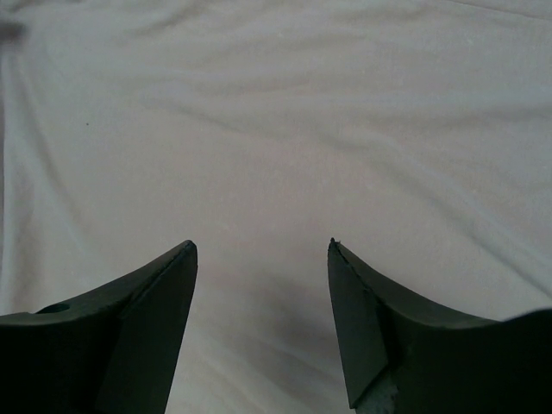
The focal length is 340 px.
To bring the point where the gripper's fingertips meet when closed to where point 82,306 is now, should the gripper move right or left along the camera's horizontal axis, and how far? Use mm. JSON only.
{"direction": "left", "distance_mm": 38}

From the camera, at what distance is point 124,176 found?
28.6cm

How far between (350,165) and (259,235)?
85 millimetres

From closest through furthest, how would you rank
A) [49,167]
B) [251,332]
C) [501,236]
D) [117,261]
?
1. [501,236]
2. [251,332]
3. [117,261]
4. [49,167]

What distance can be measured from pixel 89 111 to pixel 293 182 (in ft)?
0.650

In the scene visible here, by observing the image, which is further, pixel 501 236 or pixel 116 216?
pixel 116 216

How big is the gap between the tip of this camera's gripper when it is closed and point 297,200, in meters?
0.106

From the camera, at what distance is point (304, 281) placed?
0.243 m

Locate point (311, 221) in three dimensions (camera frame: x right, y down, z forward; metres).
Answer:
(0.026, 0.007, 0.246)

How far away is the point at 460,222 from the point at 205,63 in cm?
23.0

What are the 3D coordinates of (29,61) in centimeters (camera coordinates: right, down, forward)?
(-23.6, -14.4, 31.9)

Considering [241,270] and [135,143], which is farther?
[135,143]

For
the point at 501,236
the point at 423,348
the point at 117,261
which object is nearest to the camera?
the point at 423,348

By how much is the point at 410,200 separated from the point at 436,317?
17.5cm

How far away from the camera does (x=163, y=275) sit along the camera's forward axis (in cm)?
10.5

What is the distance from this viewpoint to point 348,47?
0.836 feet

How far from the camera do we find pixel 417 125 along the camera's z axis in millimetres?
237

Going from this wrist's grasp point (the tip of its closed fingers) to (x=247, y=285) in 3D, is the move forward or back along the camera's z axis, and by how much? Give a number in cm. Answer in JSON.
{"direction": "forward", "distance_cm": 10.3}

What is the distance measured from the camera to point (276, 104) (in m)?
0.262

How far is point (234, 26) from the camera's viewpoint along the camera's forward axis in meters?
0.278

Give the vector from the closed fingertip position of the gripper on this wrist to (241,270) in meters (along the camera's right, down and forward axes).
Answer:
(-0.020, 0.027, 0.105)

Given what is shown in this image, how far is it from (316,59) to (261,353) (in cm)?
22.5

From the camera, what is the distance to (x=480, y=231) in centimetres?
22.0

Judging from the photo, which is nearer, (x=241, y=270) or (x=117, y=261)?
(x=241, y=270)

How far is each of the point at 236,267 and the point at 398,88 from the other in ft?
0.581

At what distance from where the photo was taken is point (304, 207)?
24.9cm

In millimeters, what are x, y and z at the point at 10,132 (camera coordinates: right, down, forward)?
(-253, -76, 318)
